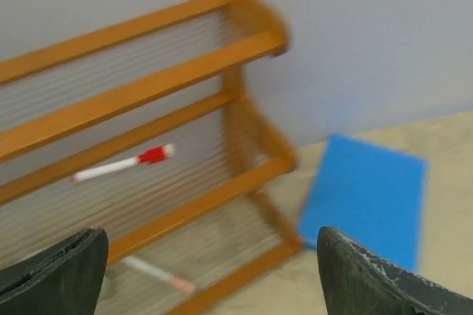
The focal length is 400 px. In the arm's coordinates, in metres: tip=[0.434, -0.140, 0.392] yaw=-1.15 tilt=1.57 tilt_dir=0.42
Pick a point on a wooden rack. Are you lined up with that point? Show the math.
Wooden rack: pixel (111, 100)
Where the gripper would land, going straight down: below the picture
Offset right in the picture ≈ -0.084 m
Offset up in the picture ≈ 0.167 m
Picture right, in the arm's axes = (cos(yaw), sin(yaw)) = (cos(-1.15), sin(-1.15)) = (0.408, -0.913)
Picture up, in the arm's axes = (-sin(yaw), cos(yaw)) = (0.913, 0.408)
Move = offset right × picture right + offset up × picture up = -0.084 × (0.408, -0.913) + 0.167 × (0.913, 0.408) = (0.118, 0.145) m
Target = tip + move = (0.434, -0.140) + (0.118, 0.145) = (0.552, 0.005) m
Distance to move = √(0.118² + 0.145²) = 0.187 m
Lined up (within 0.02 m)? 0.187 ≥ 0.02, so no
